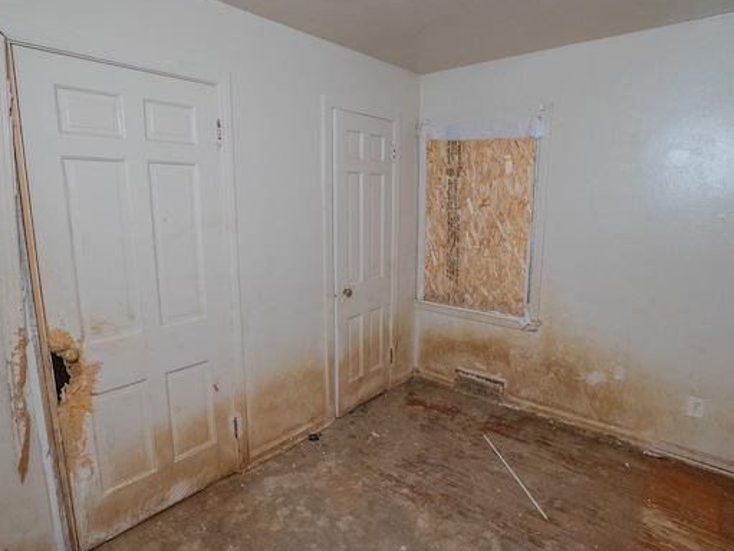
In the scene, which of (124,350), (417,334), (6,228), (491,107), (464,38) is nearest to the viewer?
(6,228)

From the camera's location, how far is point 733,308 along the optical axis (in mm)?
2188

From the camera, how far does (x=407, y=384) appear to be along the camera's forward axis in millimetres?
3511

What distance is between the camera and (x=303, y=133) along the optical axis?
2436mm

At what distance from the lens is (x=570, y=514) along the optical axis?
2.05m

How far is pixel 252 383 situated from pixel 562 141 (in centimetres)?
245

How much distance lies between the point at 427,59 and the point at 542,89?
0.80m

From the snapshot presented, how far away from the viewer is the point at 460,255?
3219mm

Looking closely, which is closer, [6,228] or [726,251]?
[6,228]

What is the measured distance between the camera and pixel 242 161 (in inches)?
85.7

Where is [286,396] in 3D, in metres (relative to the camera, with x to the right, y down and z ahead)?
(-0.50, 0.75, 2.60)

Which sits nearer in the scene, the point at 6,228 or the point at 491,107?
the point at 6,228

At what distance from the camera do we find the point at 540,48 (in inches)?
100

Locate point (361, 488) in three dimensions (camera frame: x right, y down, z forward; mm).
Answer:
(-27, 1158, 2273)

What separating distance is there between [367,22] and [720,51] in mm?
1861

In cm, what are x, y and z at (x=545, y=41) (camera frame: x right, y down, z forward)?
(109, -143, 242)

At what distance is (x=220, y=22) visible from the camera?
2000mm

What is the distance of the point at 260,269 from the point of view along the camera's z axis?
92.5 inches

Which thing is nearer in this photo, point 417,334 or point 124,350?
point 124,350

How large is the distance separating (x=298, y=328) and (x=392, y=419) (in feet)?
3.26

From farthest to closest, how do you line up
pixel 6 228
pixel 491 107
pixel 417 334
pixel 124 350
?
pixel 417 334
pixel 491 107
pixel 124 350
pixel 6 228

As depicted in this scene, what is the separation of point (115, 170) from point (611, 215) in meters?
2.70

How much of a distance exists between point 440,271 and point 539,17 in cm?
185
